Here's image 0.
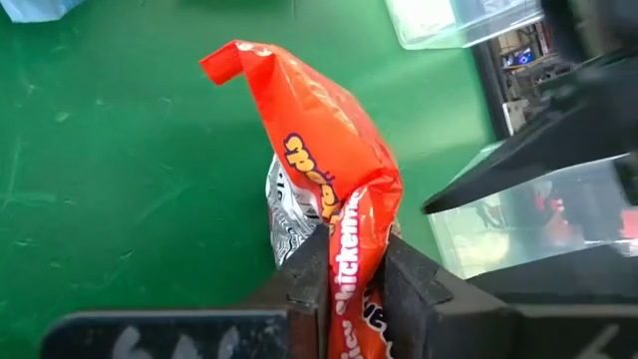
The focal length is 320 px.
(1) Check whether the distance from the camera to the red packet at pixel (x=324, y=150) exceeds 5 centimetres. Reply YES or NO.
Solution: YES
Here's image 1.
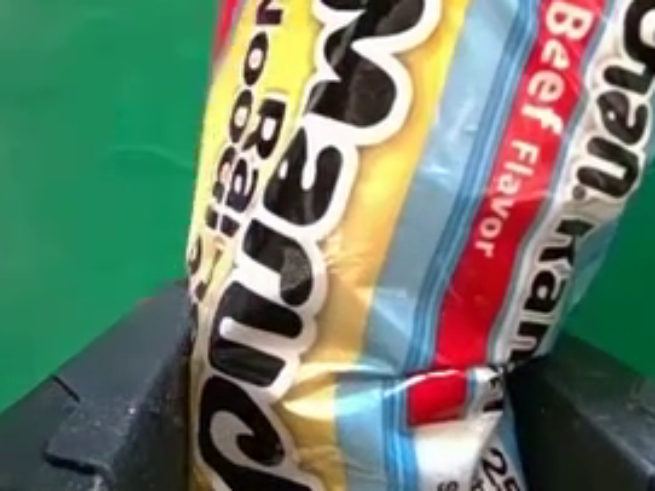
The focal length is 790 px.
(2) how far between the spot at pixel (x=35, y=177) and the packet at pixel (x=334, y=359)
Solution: ~22.4 centimetres
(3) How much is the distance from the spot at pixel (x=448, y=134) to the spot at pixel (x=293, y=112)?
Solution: ~1.6 centimetres
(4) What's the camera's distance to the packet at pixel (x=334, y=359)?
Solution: ~7.6 centimetres
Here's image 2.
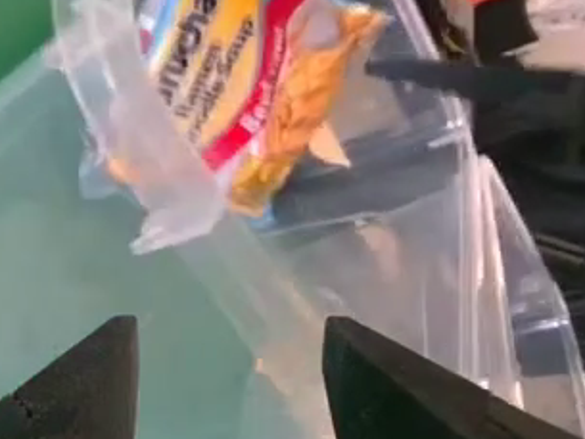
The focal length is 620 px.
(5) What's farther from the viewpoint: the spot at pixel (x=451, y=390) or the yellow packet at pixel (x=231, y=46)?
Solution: The yellow packet at pixel (x=231, y=46)
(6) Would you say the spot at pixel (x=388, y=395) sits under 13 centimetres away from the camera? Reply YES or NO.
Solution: YES
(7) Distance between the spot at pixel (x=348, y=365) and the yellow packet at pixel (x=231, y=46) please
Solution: ~21.7 centimetres
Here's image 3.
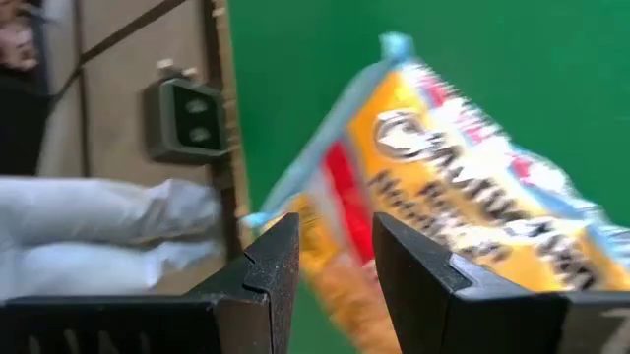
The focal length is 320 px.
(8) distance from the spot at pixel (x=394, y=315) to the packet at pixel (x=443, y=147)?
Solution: ~6.7 centimetres
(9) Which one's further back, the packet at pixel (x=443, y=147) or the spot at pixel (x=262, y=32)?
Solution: The spot at pixel (x=262, y=32)
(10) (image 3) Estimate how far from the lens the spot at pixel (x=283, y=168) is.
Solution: ~20.1 centimetres
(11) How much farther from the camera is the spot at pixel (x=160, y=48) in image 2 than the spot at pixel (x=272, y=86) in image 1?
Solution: 18.9 centimetres
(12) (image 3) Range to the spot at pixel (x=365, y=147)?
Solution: ~13.3 centimetres
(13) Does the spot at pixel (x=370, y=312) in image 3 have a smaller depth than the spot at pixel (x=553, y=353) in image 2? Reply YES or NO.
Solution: YES
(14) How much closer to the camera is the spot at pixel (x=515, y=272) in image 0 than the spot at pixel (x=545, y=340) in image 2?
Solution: 29.4 centimetres
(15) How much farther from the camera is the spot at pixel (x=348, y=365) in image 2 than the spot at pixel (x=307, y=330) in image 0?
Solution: 4.8 centimetres
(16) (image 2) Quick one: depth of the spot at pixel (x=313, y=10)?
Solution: ~29.9 centimetres
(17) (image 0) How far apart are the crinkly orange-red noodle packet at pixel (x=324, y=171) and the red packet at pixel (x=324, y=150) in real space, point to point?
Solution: ~0.6 centimetres
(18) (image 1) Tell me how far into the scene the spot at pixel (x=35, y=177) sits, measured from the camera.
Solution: ~27.1 centimetres
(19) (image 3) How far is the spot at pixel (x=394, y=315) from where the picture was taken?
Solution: ~8.7 centimetres
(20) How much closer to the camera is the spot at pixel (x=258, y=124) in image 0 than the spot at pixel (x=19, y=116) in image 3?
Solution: 177.3 centimetres
